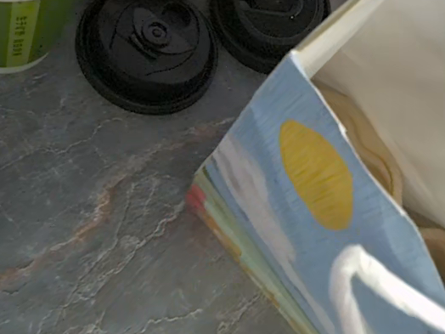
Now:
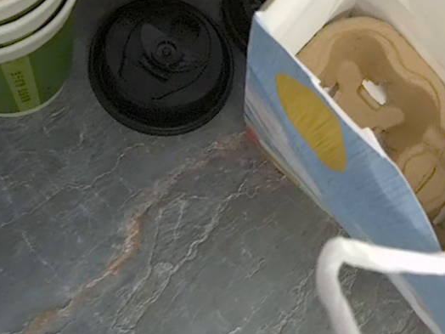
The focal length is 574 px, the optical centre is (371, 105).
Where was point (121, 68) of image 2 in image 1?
[112, 41]
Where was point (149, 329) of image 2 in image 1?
[109, 299]
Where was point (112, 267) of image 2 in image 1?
[78, 233]
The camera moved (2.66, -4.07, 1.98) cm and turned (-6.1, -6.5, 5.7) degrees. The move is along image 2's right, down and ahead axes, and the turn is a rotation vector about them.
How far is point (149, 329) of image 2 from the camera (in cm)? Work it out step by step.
Match in image 1: (109, 299)
Lens distortion: small, but non-square pixels can throw off triangulation
Depth by eye ≈ 32.9 cm
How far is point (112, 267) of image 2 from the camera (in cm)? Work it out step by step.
Match in image 1: (78, 233)
Lens distortion: small, but non-square pixels can throw off triangulation
Depth by eye ≈ 33.2 cm
